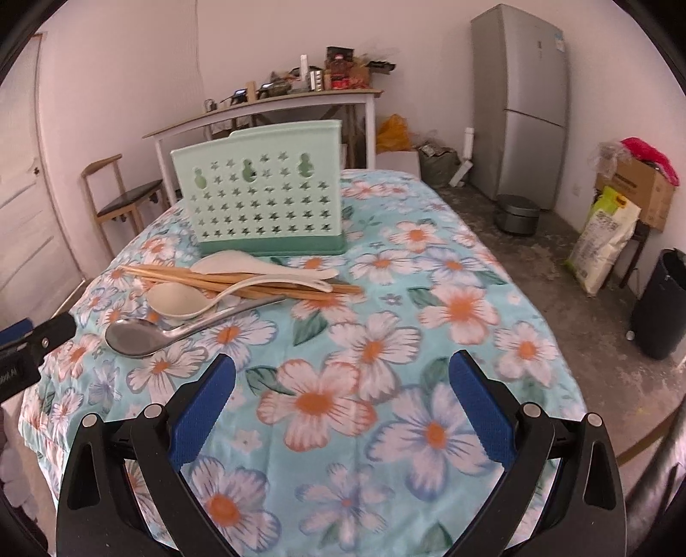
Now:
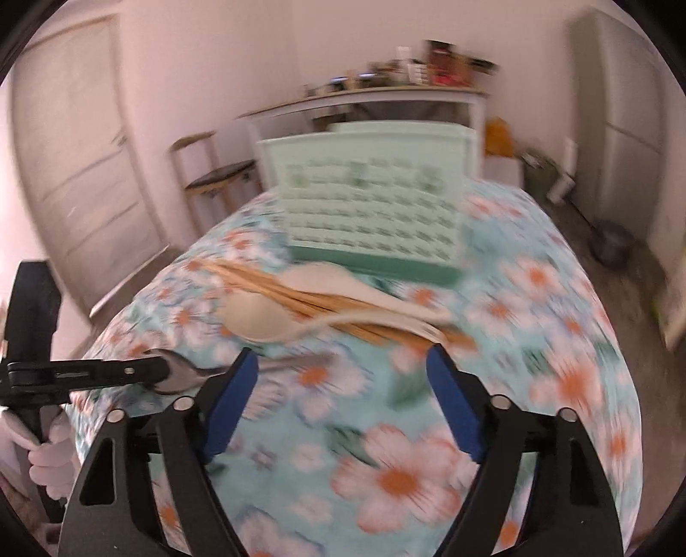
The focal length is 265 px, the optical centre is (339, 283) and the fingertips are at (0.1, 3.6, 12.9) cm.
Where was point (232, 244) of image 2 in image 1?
[149, 249]
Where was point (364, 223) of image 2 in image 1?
[258, 211]
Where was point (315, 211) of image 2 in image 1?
[216, 207]
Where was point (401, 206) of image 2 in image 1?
[287, 192]
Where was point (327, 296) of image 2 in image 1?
[232, 274]
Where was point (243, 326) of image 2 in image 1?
[166, 308]
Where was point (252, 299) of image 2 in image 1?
[171, 287]
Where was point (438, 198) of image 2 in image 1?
[318, 181]
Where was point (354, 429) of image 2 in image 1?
[268, 368]
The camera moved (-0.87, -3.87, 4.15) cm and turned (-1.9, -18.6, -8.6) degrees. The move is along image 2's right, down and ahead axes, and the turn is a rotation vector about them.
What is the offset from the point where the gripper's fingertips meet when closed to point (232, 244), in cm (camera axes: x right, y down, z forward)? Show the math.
Match in image 1: (149, 249)
Lens distortion: too large to triangulate
Estimated depth ≈ 32.6 cm
Right of the camera ≈ -14.1 cm
Down from the camera ≈ -5.2 cm
Offset = (right, down, depth) - fingertips = (-14.1, -5.2, 32.6) - (0.1, 3.6, 12.9) = (-14.2, -8.8, 19.7) cm
Between the fingers? no
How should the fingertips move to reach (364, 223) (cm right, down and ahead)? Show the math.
Match in image 1: (258, 211)
Lens distortion: too large to triangulate
Estimated depth ≈ 24.2 cm
Right of the camera = (x - centre x) * depth / focal length = (364 - 339) * 24.2 / 265 = 2.3 cm
Down from the camera = (y - centre y) * depth / focal length = (223 - 283) * 24.2 / 265 = -5.5 cm
Offset = (right, down, depth) - fingertips = (2.3, -5.5, 24.2) - (0.1, 3.6, 12.9) = (2.2, -9.1, 11.3) cm
Between the fingers? no
